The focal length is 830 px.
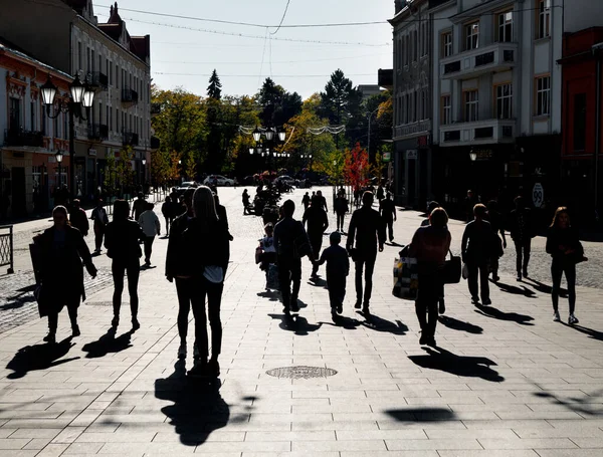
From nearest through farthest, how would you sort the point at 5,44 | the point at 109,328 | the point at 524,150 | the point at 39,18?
the point at 109,328 < the point at 524,150 < the point at 5,44 < the point at 39,18

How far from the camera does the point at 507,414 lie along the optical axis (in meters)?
6.65

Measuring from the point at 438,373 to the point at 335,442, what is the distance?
8.71 ft

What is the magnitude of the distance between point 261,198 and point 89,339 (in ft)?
106

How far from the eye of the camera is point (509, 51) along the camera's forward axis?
37469mm

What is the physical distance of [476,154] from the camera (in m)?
39.3

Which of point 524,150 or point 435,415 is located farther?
point 524,150

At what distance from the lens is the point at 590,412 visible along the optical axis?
6.70 m

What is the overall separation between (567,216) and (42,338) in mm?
7287

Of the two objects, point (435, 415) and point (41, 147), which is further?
point (41, 147)

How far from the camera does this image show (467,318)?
1207 centimetres

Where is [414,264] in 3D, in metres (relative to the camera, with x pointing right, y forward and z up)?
(1.38, 10.16, -0.44)

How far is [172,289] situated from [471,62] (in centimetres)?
2848

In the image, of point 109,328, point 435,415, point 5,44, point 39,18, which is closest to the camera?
point 435,415

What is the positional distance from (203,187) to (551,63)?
29693 mm

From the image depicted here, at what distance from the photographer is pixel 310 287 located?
15.9 meters

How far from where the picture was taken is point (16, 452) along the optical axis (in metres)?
5.66

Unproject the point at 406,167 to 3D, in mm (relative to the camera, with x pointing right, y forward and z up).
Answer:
(6635, 52469, 3873)

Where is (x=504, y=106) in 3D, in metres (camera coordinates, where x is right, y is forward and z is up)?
(9.53, 39.09, 5.72)

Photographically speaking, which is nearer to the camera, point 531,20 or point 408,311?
point 408,311

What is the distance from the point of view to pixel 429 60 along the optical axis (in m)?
47.2

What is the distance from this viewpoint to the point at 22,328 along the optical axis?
11.1 metres

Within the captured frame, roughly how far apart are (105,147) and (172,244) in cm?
5343
